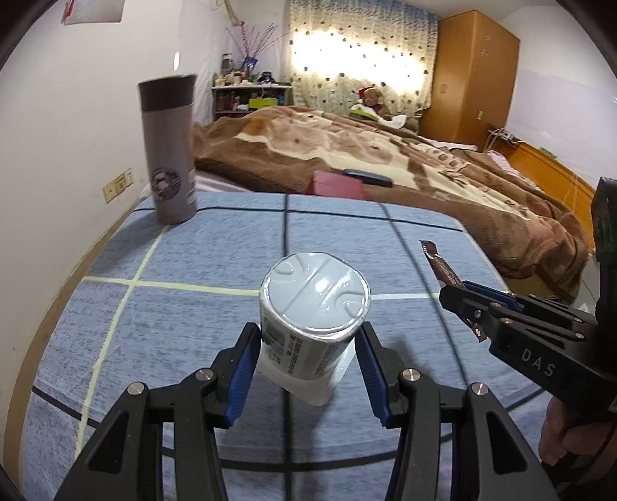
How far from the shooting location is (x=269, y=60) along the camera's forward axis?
1.902m

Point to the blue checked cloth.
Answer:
(215,246)

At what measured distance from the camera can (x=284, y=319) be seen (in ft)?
0.290

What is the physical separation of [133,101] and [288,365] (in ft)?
4.864

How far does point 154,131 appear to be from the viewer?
0.704 feet

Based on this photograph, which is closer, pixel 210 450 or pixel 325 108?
pixel 210 450

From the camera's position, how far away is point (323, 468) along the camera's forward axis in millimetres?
109

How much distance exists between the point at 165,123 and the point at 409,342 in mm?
344

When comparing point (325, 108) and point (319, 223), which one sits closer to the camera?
point (319, 223)

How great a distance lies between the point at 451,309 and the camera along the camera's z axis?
0.144 metres

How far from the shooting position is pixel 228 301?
0.694ft

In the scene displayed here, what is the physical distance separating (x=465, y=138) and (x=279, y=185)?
6.450 feet

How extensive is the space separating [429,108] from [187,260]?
2695mm

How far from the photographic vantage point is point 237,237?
0.287 meters

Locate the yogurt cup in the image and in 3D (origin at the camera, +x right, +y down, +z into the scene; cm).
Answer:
(314, 309), at (0.2, 2.3, 9.3)

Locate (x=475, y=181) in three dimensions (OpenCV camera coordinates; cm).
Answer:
(75.9, -32.8, 88.6)

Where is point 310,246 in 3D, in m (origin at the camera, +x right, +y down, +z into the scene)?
(0.002, -0.005, 0.290)

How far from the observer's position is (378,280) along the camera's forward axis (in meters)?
0.257

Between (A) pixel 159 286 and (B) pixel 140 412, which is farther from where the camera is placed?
(A) pixel 159 286
